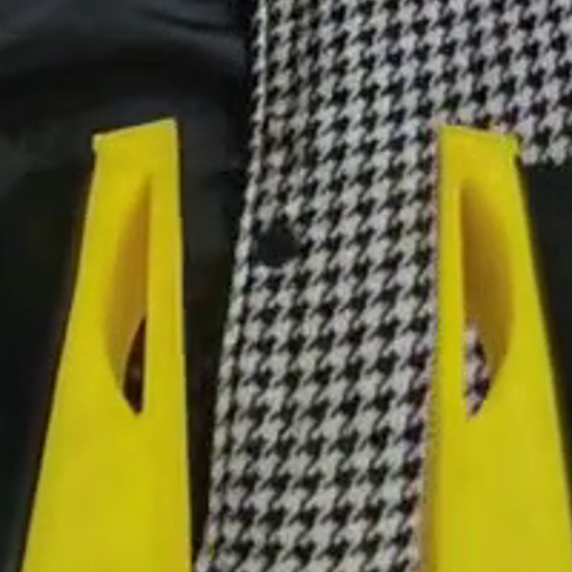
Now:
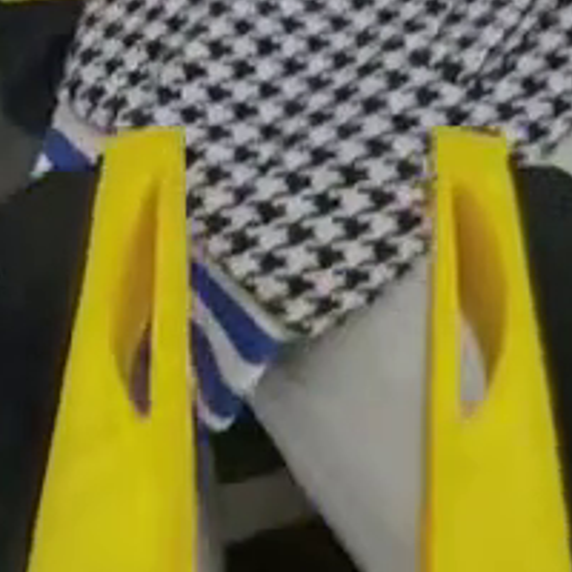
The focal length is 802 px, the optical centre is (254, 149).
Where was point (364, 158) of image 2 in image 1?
hidden
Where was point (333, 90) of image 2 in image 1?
hidden
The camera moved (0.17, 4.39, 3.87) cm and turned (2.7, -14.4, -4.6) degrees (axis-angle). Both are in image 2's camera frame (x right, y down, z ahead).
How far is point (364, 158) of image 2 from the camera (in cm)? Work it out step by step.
Match in image 1: hidden, so can't triangulate
Depth by eye ≈ 24.9 cm
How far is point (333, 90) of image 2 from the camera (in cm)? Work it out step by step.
Match in image 1: hidden, so can't triangulate
Depth by eye ≈ 25.8 cm
